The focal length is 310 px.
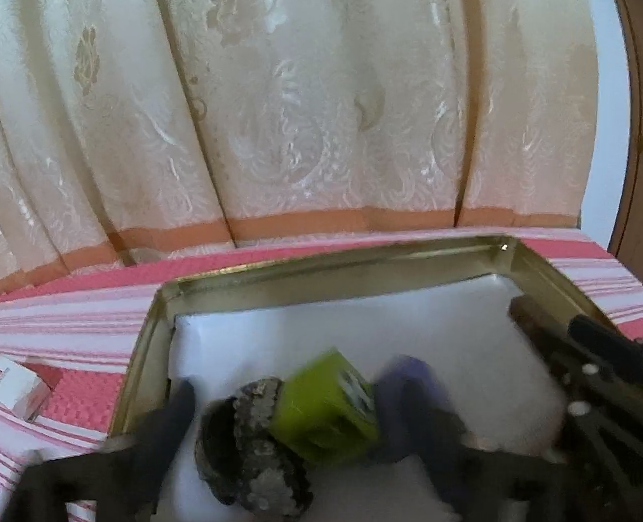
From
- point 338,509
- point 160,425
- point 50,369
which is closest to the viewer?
point 160,425

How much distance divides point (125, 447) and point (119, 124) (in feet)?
1.035

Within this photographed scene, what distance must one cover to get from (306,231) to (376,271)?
0.448ft

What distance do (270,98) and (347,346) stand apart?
0.233m

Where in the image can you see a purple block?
(411, 378)

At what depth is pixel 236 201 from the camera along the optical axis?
320 mm

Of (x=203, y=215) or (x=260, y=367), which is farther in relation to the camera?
(x=203, y=215)

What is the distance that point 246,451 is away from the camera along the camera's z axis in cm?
10.4

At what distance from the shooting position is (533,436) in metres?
0.122

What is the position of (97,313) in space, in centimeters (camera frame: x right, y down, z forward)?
(-23.0, 4.7, 25.1)

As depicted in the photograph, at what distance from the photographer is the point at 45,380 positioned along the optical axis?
16.9 centimetres

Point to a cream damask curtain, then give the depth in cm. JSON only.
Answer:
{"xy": [256, 110], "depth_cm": 26.8}

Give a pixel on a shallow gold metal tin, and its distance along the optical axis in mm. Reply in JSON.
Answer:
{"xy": [551, 269], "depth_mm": 189}

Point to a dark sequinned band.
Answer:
(256,454)

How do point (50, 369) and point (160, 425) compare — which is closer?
point (160, 425)

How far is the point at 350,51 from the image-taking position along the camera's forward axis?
9.72 inches

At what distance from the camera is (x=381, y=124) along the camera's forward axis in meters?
0.298

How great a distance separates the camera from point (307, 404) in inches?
4.42

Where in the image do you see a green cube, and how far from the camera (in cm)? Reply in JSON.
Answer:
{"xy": [326, 409], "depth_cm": 10.9}

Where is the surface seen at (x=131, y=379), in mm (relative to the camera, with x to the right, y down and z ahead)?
(-95, 57, 123)

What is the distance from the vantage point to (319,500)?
11.0 cm

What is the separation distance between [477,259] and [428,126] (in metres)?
0.150
